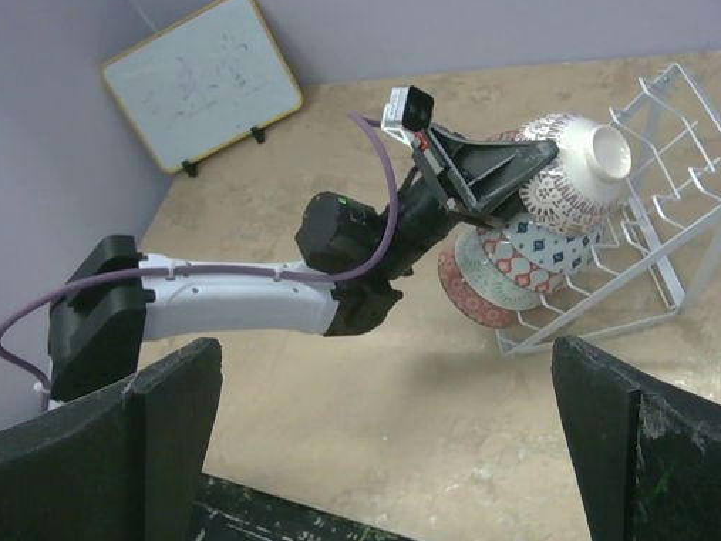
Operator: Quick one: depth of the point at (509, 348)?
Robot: 25.3 in
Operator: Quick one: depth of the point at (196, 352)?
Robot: 5.3 in
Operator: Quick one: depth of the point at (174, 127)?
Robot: 40.7 in
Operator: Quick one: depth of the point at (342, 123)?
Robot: 38.3 in
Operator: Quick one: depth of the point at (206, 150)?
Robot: 41.4 in
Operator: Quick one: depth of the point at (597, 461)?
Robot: 4.5 in
